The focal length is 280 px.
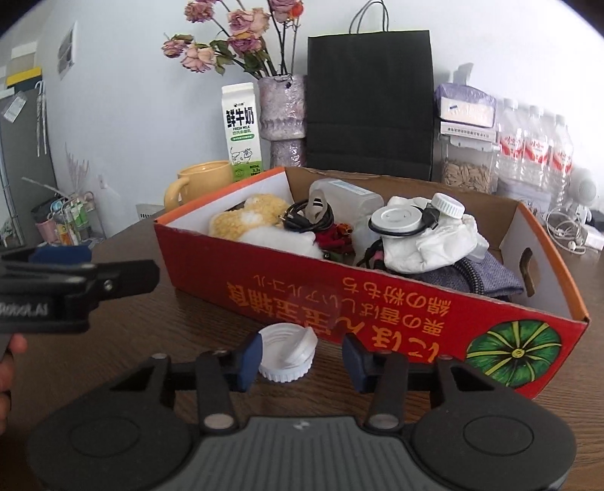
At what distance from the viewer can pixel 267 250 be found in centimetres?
16.5

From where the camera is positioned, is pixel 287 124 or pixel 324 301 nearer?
pixel 324 301

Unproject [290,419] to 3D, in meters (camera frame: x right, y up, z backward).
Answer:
(-0.003, -0.033, -0.056)

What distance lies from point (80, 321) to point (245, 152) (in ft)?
1.841

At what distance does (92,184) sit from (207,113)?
1.164 meters

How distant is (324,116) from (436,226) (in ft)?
1.393

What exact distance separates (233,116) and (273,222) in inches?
15.53

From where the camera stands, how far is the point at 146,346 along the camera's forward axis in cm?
19.4

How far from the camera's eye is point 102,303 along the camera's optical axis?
0.803ft

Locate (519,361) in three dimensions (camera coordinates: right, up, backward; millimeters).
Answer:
(122, -50, -117)

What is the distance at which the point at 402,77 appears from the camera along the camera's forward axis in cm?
38.6

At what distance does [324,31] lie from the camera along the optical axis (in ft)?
1.540

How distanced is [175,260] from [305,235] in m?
0.117

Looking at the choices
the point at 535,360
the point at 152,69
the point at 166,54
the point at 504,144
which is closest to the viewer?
the point at 535,360

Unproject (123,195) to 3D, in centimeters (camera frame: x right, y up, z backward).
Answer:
(-90.9, 39.3, -117.8)

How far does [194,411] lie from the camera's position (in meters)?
0.146

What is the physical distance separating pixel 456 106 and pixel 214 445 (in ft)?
1.681

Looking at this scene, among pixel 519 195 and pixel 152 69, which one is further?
pixel 152 69

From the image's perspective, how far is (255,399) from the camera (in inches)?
6.14

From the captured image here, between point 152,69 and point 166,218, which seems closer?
point 166,218

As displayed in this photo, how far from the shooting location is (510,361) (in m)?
0.121

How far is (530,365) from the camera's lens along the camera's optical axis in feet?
0.374

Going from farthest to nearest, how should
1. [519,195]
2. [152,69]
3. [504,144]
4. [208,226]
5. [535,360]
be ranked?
[152,69], [504,144], [519,195], [208,226], [535,360]
